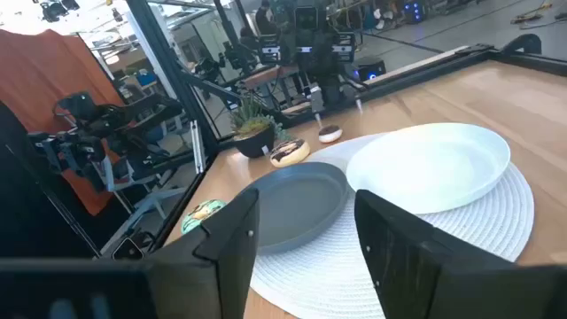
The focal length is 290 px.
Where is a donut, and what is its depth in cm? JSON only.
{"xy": [290, 151], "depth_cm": 57.7}
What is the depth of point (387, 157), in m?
0.443
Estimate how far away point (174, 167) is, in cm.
88.3
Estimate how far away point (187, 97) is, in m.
0.765
